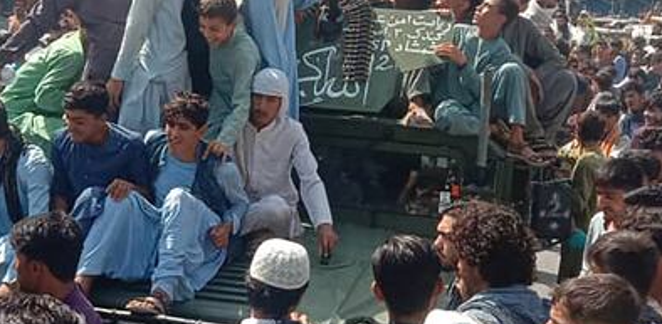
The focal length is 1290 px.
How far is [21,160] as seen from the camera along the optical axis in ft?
20.6

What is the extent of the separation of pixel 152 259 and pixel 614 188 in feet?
7.28

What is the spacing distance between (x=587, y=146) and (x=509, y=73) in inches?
49.3

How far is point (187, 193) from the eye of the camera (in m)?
6.08

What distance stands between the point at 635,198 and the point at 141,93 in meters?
2.65

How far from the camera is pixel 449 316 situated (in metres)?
3.64

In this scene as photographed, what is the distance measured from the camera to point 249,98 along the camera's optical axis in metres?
6.57

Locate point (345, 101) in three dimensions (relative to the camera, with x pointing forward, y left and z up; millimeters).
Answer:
(7433, -81, 347)

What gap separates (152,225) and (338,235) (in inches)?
48.9

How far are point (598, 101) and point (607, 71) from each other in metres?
5.02

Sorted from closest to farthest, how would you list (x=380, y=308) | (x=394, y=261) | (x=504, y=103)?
1. (x=394, y=261)
2. (x=380, y=308)
3. (x=504, y=103)

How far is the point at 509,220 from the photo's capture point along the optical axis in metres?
4.32

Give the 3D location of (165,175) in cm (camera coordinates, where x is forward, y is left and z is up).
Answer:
(627, 80, -7)

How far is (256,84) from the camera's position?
6.55 metres

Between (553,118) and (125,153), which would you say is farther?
(553,118)

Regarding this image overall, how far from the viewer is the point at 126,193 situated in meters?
6.05

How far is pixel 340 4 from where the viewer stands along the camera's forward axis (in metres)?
7.96

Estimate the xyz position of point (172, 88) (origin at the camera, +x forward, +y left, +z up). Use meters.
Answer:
(7.01, 0.86, 0.40)

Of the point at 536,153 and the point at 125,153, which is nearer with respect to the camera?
the point at 125,153

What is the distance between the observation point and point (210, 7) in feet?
21.4

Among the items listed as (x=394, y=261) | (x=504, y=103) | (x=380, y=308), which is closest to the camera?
(x=394, y=261)

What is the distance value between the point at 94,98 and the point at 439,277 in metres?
2.30

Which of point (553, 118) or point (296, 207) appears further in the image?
point (553, 118)
